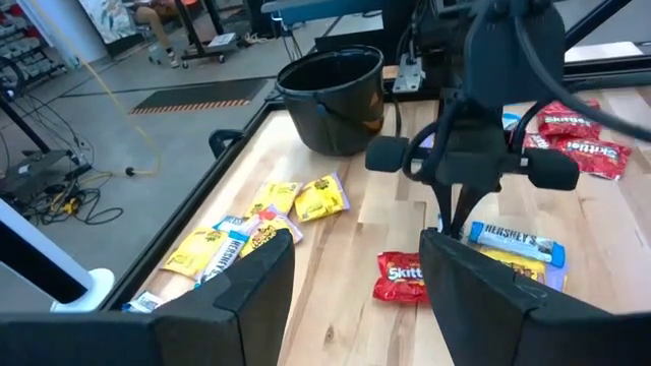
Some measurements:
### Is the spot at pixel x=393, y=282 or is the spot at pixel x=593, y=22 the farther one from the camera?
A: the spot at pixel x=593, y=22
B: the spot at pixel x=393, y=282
A

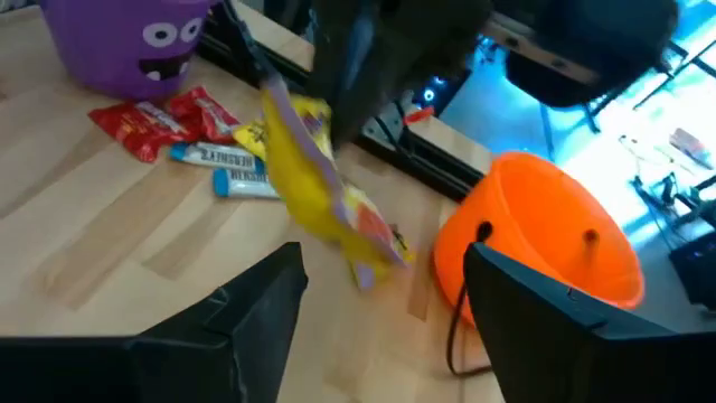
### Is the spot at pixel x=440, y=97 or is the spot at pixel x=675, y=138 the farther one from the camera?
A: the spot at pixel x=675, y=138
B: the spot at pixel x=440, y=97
A

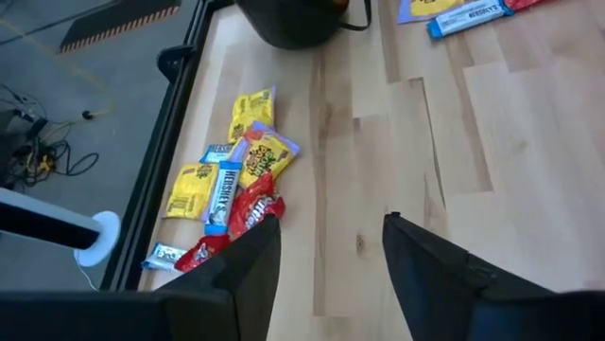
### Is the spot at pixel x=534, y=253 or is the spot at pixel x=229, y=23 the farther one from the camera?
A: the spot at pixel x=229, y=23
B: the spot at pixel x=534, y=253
A

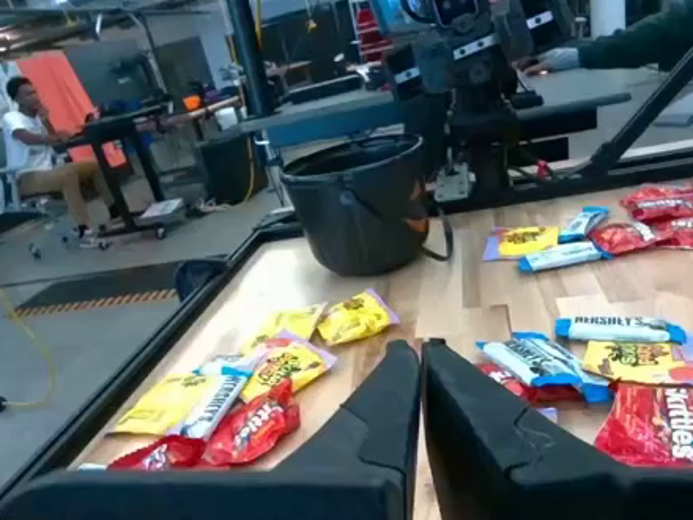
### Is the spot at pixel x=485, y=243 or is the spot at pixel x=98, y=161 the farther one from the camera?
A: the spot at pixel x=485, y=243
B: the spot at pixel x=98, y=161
B

